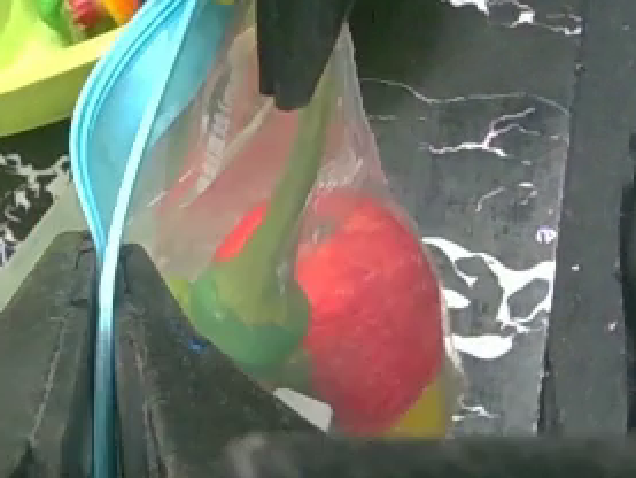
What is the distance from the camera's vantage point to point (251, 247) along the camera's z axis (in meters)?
0.16

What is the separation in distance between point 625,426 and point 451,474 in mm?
351

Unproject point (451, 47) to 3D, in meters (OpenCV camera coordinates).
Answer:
(0.052, -0.077, 0.410)

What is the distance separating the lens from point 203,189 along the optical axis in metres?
0.14

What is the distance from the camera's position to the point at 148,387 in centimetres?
8.8

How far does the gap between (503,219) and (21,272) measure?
18.1 centimetres

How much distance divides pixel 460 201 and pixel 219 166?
0.25 metres

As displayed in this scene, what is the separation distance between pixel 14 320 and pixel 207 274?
0.05 meters

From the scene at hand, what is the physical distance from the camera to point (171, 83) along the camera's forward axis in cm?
13.7

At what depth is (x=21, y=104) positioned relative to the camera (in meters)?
0.35

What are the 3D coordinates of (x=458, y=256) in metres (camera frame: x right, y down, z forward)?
(0.049, 0.006, 0.384)

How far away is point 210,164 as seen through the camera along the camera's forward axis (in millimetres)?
145

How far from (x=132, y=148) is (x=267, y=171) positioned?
0.03 metres

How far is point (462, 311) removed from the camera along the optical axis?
377 millimetres

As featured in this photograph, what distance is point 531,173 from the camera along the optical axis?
39.3 cm

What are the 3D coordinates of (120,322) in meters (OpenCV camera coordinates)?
(-0.022, 0.009, 0.107)

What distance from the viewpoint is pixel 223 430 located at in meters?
0.08
